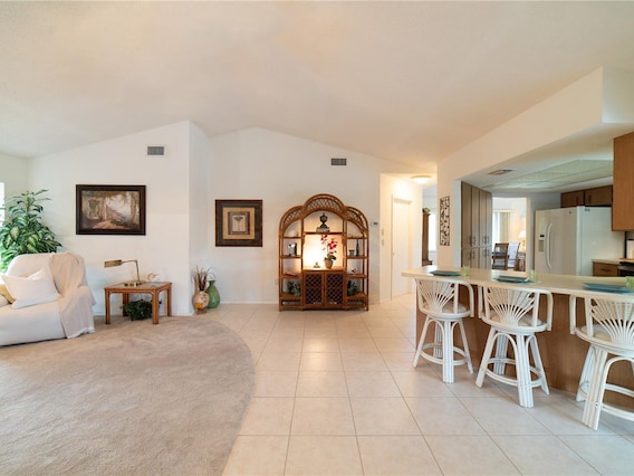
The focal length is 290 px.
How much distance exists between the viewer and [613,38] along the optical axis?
181cm

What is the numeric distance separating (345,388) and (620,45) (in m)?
3.10

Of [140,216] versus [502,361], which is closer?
[502,361]

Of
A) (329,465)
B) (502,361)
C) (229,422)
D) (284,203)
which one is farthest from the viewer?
(284,203)

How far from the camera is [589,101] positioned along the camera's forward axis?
2134 mm

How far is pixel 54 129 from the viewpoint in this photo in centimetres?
400

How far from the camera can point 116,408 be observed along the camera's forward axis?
2.21 m

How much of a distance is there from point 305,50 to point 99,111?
2.92 m

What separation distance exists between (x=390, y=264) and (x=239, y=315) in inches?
117

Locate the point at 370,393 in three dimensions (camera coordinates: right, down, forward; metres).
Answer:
(0.44, 1.29, 2.42)

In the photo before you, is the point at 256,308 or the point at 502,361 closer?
the point at 502,361

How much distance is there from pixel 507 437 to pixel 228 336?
298cm

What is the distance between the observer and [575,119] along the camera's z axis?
7.37 ft

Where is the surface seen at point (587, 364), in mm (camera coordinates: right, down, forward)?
(2083, 975, 2237)

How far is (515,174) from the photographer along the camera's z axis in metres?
3.89

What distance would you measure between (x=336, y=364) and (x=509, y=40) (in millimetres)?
3013

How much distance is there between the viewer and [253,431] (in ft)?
6.43

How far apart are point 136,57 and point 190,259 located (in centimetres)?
280

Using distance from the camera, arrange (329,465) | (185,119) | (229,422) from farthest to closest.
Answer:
1. (185,119)
2. (229,422)
3. (329,465)

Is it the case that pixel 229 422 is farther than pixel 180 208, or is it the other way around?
pixel 180 208

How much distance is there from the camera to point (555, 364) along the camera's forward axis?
2.48 m

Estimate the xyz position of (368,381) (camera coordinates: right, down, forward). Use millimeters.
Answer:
(465, 1285, 2626)

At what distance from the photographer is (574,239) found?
194 inches
